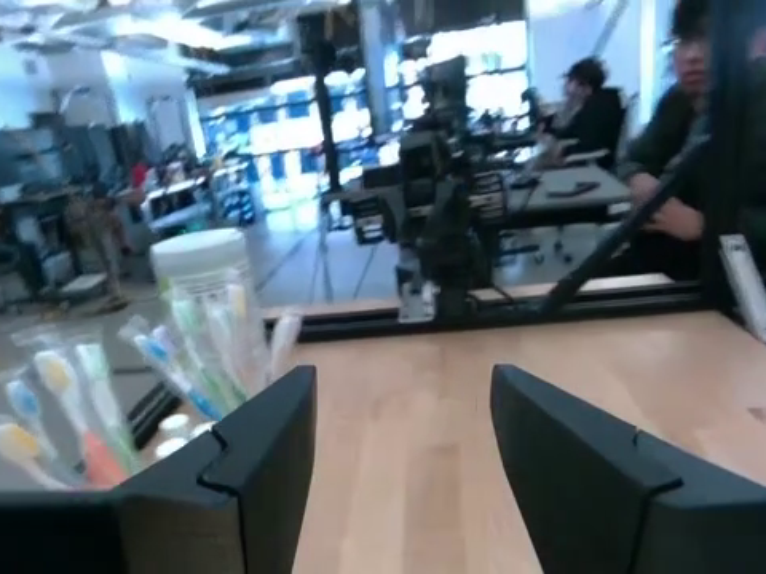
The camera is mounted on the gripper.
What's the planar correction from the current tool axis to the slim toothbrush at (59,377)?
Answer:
Move the gripper 218 millimeters left and 124 millimeters down.
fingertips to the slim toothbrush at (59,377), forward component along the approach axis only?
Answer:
About 222 millimeters.
